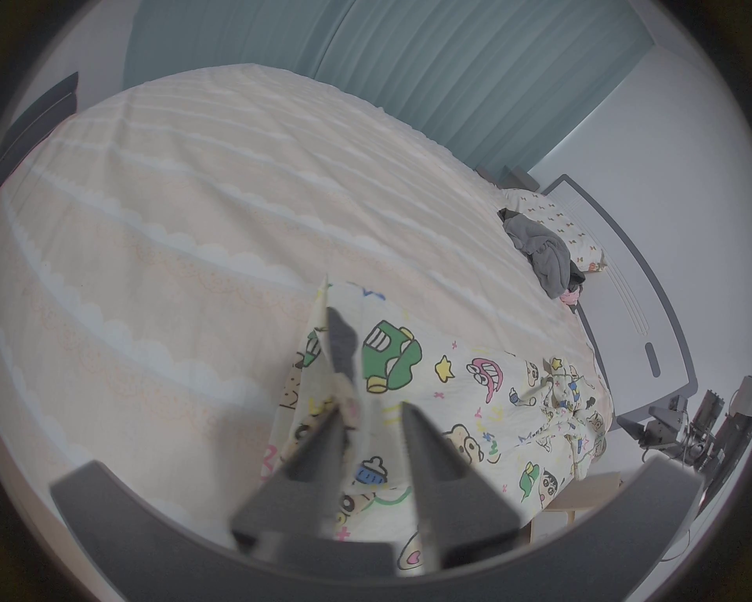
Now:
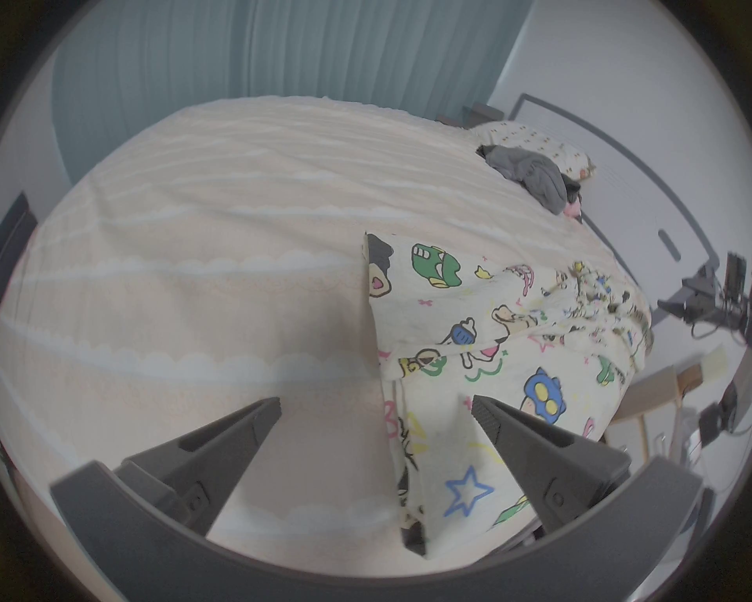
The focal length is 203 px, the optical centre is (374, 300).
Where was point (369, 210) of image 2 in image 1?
[352, 236]
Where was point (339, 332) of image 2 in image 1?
[252, 357]
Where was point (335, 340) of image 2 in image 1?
[244, 364]
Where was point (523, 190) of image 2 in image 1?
[528, 264]
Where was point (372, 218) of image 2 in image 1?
[351, 245]
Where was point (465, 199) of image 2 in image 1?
[462, 256]
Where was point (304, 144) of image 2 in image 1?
[329, 145]
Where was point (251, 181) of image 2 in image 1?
[255, 163]
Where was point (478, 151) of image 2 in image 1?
[500, 212]
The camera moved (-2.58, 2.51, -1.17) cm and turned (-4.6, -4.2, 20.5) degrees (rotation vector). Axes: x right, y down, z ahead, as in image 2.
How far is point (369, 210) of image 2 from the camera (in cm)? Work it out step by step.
In image 1: (352, 236)
Lens distortion: small
Without the rotation = (352, 236) rotated by (4.6, 4.2, -20.5) degrees = (342, 228)
Disparity in x = 342 - 369 = -27 px
Pixels from centre = 342 - 374 = -32 px
Depth = (focal length * move right - pixels from centre * move ahead) / disparity = (203 * (-2.58) - (-32) * (-1.17)) / (-27) = (-523.74 - 37.44) / (-27) = -561.18 / (-27) = 20.8 cm
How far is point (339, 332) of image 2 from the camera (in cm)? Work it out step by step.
In image 1: (252, 357)
Lens distortion: too large to triangulate
Depth by eye: about 12.1 cm
